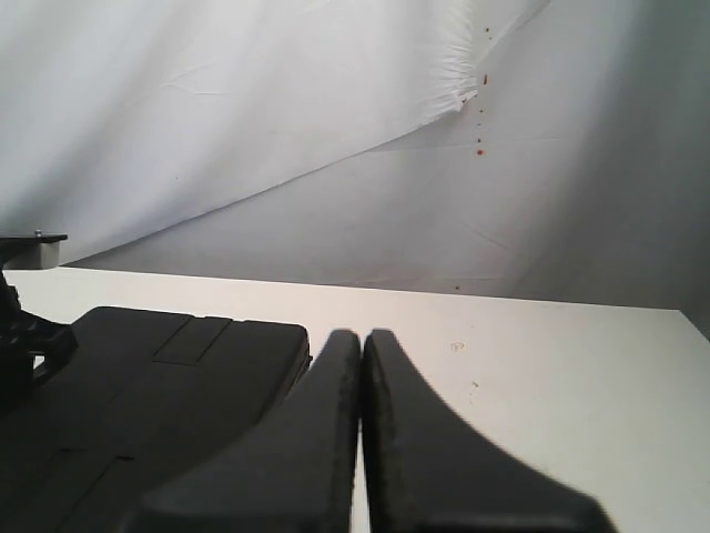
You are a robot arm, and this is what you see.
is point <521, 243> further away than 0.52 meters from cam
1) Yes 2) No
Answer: 1
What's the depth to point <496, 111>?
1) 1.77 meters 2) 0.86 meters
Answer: 2
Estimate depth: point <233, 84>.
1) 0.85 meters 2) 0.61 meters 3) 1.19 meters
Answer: 1
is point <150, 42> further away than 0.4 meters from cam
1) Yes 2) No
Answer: 1
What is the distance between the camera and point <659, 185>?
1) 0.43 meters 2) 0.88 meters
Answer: 2
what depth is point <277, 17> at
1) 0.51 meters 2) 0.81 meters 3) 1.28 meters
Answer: 2
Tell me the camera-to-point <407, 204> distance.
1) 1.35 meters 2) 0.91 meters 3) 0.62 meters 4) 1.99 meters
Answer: 2
